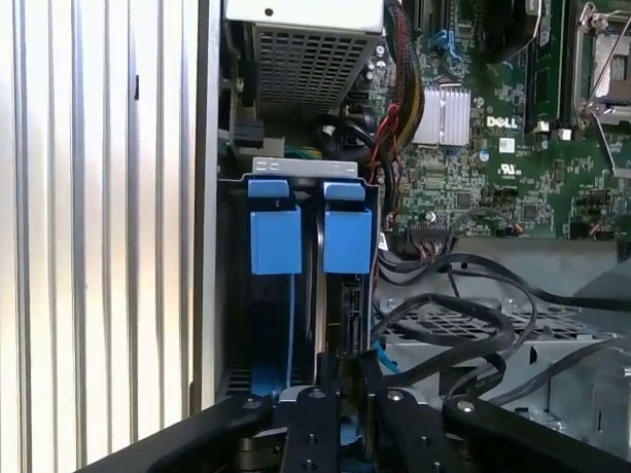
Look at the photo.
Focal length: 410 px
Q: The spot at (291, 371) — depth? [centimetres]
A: 21.1 cm
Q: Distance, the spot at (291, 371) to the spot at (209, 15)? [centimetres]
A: 16.5 cm
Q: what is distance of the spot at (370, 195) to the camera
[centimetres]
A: 17.4 cm
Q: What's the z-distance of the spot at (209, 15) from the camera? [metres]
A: 0.148 m
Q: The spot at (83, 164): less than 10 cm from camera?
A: no
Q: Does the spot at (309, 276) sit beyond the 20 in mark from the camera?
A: no
